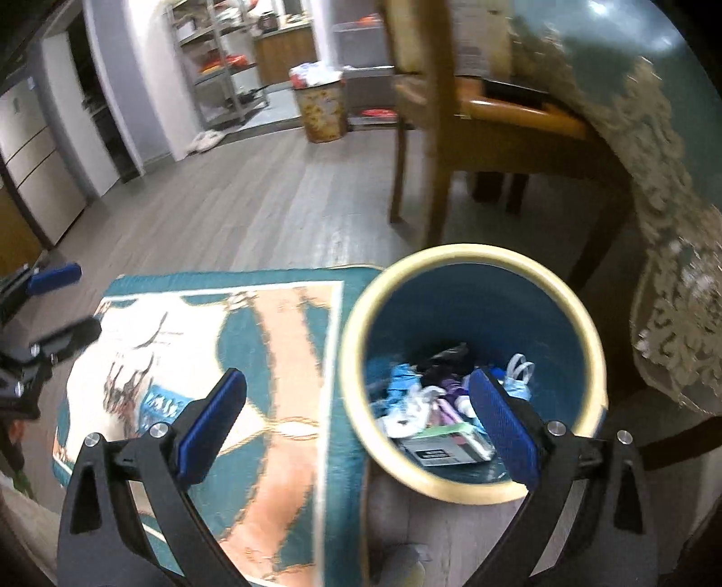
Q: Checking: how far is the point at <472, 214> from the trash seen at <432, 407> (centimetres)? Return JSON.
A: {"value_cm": 59.3}
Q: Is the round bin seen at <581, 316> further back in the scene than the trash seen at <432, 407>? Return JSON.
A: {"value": false}
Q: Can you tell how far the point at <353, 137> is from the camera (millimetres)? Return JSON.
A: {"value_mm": 1157}
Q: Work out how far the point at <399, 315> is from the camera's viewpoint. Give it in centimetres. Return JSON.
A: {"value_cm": 31.0}
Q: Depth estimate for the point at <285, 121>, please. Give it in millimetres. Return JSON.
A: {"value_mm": 1499}
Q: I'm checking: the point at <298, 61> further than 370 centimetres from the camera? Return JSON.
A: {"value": false}
